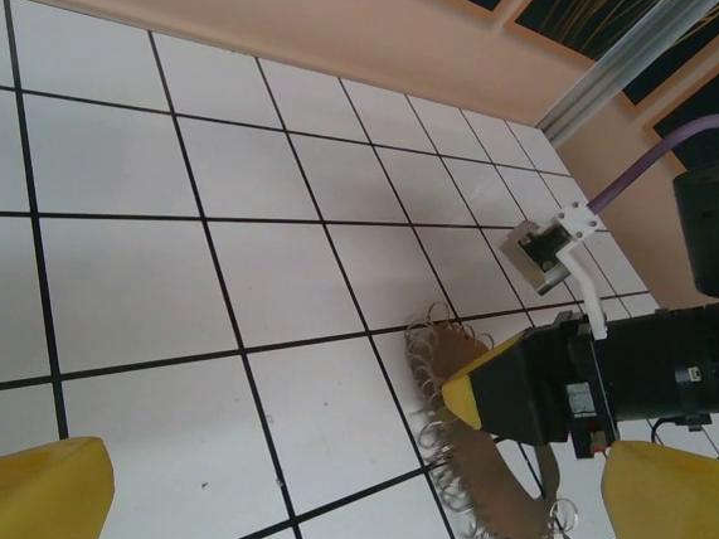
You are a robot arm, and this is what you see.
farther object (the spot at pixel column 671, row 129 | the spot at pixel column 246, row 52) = the spot at pixel column 671, row 129
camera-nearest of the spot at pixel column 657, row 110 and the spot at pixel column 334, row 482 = the spot at pixel column 334, row 482
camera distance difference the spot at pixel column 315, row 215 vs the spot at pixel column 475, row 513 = 0.078 m
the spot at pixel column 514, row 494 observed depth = 0.349 m
